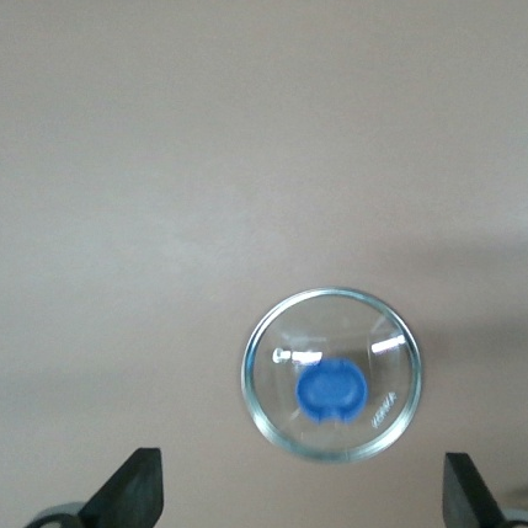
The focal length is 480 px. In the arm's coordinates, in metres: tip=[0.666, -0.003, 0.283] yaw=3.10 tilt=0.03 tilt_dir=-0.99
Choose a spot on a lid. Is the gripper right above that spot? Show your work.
Lid: pixel (331, 364)
Where the gripper would land: (329, 346)
Offset right in the picture: about 0.003 m
Offset up in the picture: about -0.008 m
Picture right, in the arm's axes = (cos(yaw), sin(yaw)) = (cos(3.10), sin(3.10)) = (-0.999, 0.042)
Picture up, in the arm's axes = (-sin(yaw), cos(yaw)) = (-0.042, -0.999)
Move = offset right * picture right + offset up * picture up = 0.003 * (-0.999, 0.042) + (-0.008) * (-0.042, -0.999) = (-0.003, 0.008) m
Target = tip + move = (0.666, -0.003) + (-0.003, 0.008) = (0.663, 0.005) m
Distance to move = sqrt((-0.003)^2 + 0.008^2) = 0.009 m
Lined up (within 0.02 m)? 0.009 < 0.02, so yes
